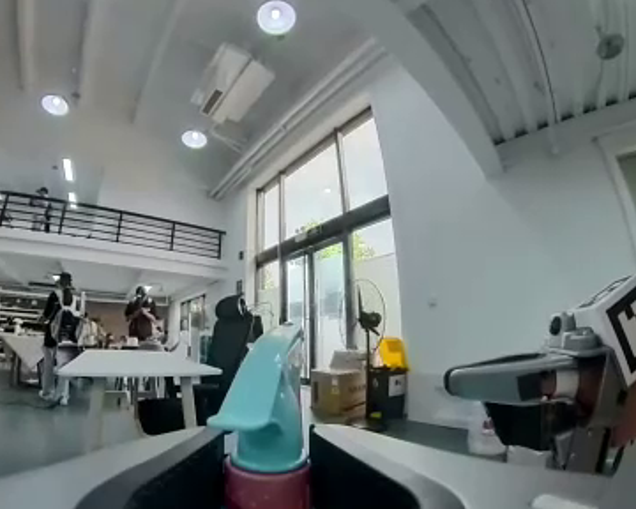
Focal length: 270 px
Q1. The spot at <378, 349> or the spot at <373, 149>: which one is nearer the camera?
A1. the spot at <378, 349>

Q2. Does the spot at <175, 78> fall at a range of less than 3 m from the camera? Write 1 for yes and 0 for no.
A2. 0

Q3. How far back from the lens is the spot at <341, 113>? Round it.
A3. 4.3 m

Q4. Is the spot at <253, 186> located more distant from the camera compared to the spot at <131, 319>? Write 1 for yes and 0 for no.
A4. 1

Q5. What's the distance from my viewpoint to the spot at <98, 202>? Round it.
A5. 4.5 m

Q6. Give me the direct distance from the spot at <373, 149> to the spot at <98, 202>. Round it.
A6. 5.4 m

